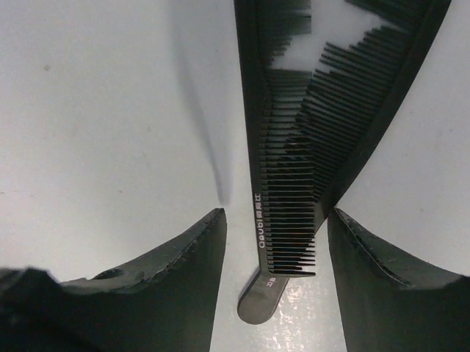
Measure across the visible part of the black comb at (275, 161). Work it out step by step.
Physical size ≈ 2.7 cm
Endpoints: (249, 162), (311, 161)
Size in the image = sqrt((311 - 249)^2 + (162 - 161)^2) = 62 px
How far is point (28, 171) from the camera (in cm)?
15.5
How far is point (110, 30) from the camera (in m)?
0.12
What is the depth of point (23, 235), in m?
0.17
